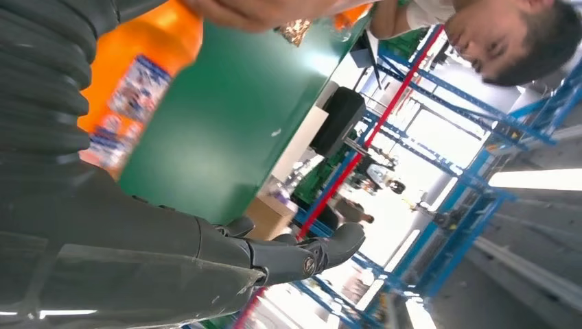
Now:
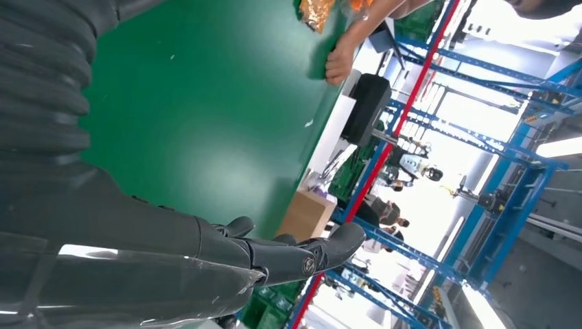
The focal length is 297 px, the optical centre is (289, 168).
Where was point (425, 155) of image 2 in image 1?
[392, 168]
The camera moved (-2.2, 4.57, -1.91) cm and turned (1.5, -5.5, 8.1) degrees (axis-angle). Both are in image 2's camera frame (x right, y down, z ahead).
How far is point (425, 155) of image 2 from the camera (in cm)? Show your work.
In image 1: (392, 168)
Lens distortion: small
Without the rotation = (392, 168) rotated by (-1.5, 5.5, -8.1) degrees = (424, 159)
Parallax in y = 159 − 155 = 4 px, too small to triangulate
Depth ≈ 381.2 cm
